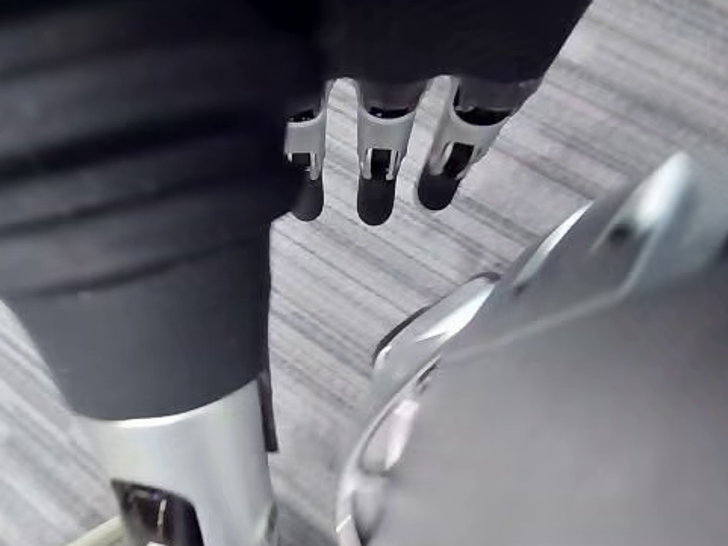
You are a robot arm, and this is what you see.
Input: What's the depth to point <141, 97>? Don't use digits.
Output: Forty-one millimetres.
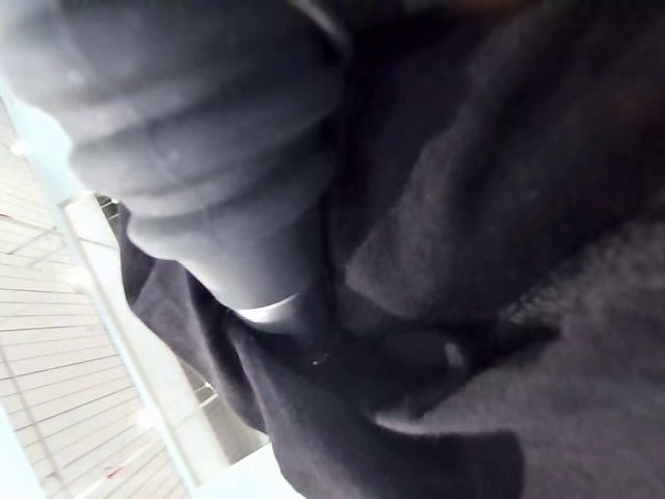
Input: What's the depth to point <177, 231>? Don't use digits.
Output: Seventy-six millimetres.
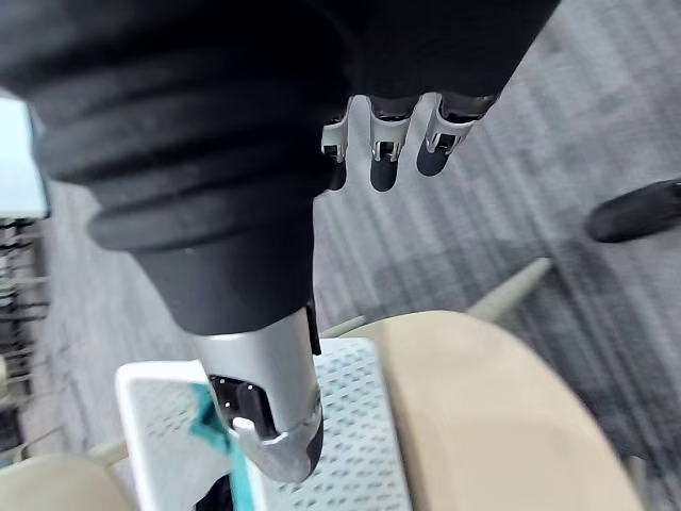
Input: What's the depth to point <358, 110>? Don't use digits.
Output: Seven hundred ninety-seven millimetres.
